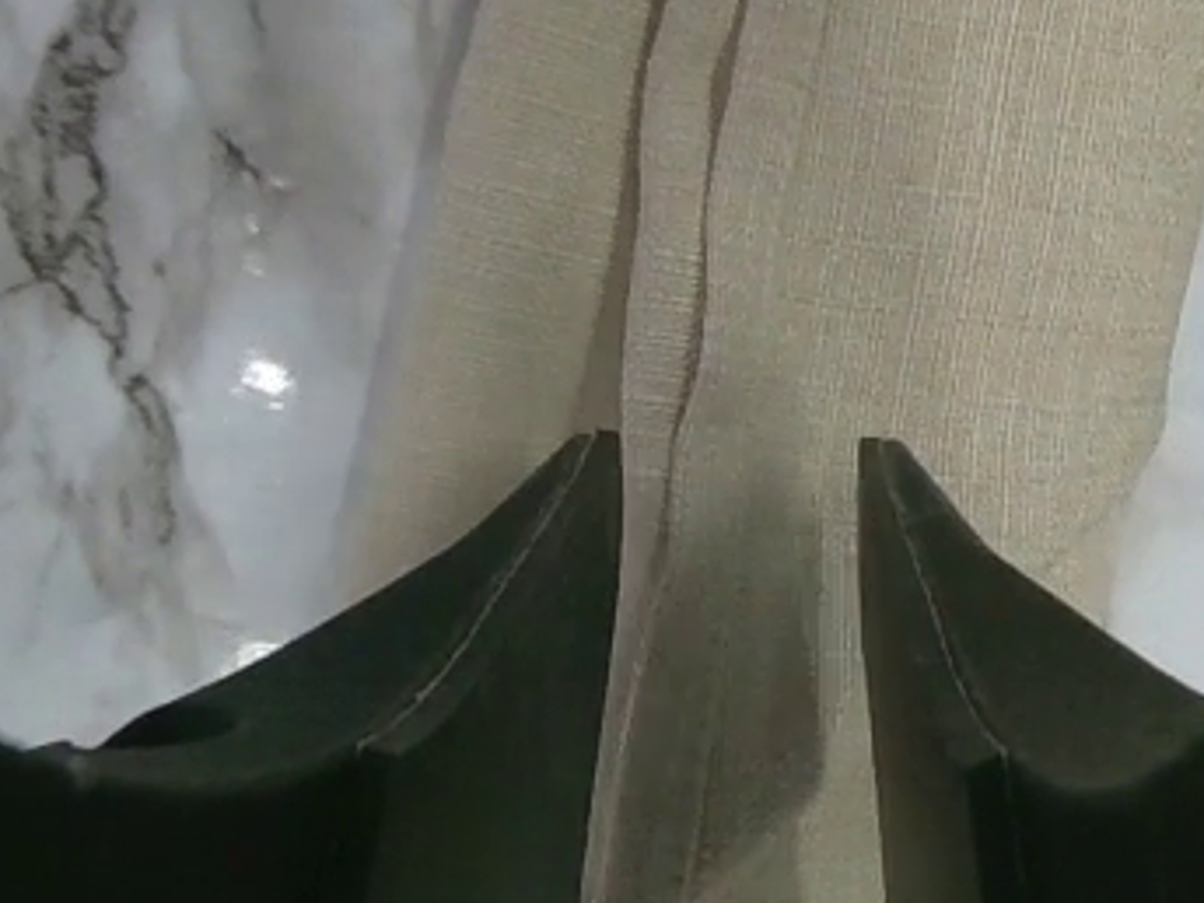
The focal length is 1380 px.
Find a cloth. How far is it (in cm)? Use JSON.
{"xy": [831, 134], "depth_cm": 16.3}
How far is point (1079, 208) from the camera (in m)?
0.17
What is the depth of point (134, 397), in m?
0.17
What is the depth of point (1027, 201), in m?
0.17
